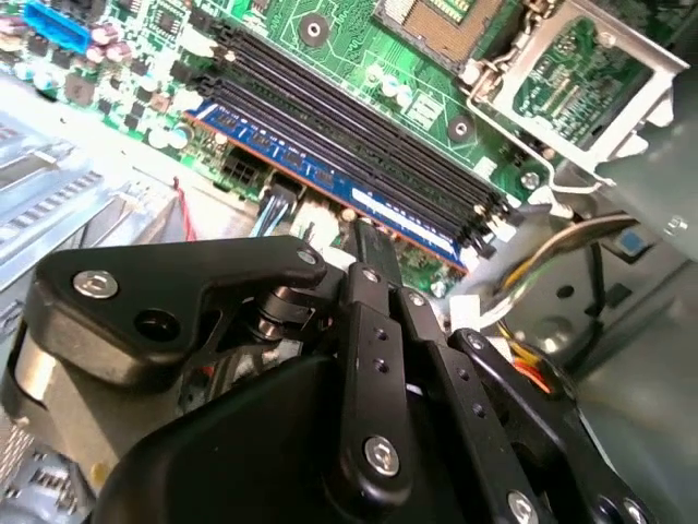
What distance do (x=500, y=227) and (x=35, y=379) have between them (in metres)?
0.181

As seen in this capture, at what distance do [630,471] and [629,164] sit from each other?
15.2cm

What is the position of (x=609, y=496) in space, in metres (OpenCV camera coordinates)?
(0.050, 0.045, 0.082)

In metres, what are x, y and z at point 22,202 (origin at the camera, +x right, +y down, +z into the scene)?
(-0.118, -0.021, 0.155)

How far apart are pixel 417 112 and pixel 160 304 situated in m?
0.149

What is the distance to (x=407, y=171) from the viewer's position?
197mm

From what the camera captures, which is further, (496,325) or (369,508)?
(496,325)

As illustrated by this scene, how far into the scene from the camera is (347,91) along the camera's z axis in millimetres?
182

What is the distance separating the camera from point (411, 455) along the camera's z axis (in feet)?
0.219

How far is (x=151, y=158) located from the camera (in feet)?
0.687

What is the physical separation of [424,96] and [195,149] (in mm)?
105

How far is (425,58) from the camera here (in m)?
0.177

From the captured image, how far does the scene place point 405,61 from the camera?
17.7 cm

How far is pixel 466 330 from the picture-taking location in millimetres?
125

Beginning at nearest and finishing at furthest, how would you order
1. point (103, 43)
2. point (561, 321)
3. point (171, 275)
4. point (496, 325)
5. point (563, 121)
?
point (171, 275) < point (103, 43) < point (563, 121) < point (496, 325) < point (561, 321)

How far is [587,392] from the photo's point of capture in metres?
0.258

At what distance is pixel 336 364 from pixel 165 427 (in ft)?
0.118

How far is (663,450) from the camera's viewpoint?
0.683ft

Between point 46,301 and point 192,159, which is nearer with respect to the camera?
point 46,301

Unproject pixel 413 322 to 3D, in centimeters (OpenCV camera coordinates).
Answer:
(1.8, 1.6, 11.4)

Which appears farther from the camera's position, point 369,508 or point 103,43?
point 103,43

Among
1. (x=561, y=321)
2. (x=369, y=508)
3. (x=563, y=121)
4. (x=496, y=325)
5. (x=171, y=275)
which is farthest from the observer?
(x=561, y=321)

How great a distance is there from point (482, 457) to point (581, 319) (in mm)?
222
